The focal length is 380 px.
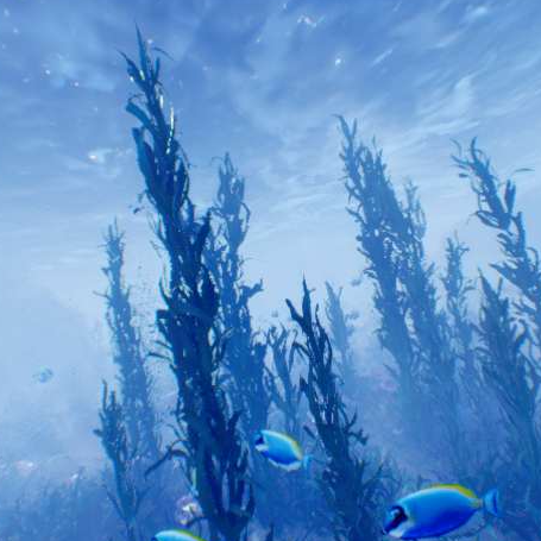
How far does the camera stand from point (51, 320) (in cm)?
3172

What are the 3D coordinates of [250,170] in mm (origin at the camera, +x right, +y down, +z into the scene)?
(-1071, -5956, 22368)

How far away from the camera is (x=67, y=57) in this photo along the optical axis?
431 inches

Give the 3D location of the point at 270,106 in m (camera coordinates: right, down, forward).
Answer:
(0.07, -6.77, 15.33)

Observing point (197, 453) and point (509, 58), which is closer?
point (197, 453)

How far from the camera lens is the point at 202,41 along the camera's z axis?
36.1 feet

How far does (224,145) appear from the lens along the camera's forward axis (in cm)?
1835

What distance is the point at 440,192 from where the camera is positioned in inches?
1527

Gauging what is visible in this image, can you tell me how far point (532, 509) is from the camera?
234 inches

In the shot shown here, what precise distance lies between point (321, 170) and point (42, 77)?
16530mm

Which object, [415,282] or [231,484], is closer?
[231,484]

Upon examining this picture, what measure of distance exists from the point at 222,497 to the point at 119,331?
4.62 meters

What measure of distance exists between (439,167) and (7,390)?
3655 cm

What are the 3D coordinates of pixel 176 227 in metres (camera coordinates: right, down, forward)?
(-1.23, -0.59, 5.24)

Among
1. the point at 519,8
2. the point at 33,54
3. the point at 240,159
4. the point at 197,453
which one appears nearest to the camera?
the point at 197,453

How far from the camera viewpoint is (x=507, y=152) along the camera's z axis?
2836 cm

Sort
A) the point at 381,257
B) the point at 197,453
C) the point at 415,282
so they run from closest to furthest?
the point at 197,453, the point at 415,282, the point at 381,257

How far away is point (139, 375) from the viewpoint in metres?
9.99

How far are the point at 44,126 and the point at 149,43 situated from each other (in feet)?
19.5

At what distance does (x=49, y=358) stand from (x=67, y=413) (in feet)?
18.7

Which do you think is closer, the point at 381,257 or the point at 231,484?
the point at 231,484

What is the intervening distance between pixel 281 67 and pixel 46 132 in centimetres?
900

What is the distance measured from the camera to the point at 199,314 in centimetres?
500
